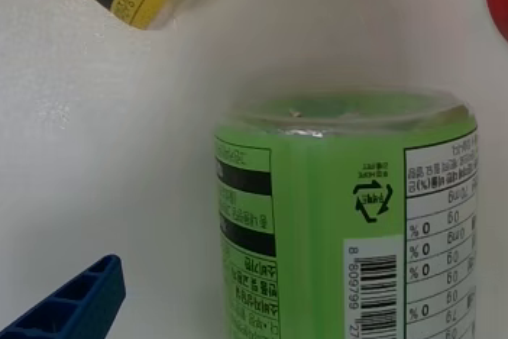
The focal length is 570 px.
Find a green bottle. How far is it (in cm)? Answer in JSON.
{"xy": [352, 317], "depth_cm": 11.5}
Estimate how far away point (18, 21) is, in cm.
15.1
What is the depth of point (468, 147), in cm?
12.4
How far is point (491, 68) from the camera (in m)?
0.183
